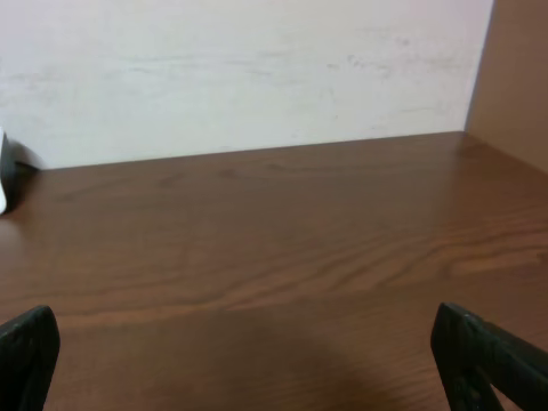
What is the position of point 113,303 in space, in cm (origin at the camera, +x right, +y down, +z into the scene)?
(-14.2, 8.6, 31.6)

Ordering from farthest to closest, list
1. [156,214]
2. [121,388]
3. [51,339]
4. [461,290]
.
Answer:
1. [156,214]
2. [461,290]
3. [121,388]
4. [51,339]

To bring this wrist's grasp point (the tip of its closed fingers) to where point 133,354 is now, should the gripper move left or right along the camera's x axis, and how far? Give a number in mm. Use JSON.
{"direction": "left", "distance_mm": 98}

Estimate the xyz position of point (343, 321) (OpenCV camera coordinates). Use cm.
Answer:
(5.5, 9.4, 30.8)

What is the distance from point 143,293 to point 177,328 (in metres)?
0.054

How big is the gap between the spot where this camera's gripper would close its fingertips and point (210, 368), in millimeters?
194

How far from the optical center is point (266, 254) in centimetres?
38.1

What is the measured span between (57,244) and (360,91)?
498mm

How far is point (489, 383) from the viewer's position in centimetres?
8.7

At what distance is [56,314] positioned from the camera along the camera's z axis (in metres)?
0.304

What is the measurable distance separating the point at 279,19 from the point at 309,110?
0.477 feet

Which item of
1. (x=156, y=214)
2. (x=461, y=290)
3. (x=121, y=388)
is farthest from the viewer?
(x=156, y=214)

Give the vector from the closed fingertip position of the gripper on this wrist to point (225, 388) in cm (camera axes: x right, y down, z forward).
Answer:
(-2.5, 9.1, 15.7)

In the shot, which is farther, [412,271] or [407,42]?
[407,42]

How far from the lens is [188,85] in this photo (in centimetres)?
53.6

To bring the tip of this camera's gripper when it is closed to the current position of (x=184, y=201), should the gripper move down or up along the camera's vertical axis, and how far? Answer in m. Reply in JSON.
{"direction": "up", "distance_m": 0.040}

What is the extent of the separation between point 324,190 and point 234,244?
0.165 m

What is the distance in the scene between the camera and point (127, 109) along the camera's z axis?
52.8 cm

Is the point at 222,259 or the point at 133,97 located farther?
the point at 133,97

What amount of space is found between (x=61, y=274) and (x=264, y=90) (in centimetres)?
38.6

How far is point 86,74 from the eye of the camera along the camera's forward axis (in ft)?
1.611

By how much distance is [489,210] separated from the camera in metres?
0.462

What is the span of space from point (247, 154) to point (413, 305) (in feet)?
1.182

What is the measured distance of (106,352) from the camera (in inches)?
10.76

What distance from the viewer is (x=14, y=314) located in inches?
11.84

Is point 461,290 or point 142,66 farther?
point 142,66

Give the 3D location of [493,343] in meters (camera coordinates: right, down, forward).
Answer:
(0.045, 0.028, 0.080)
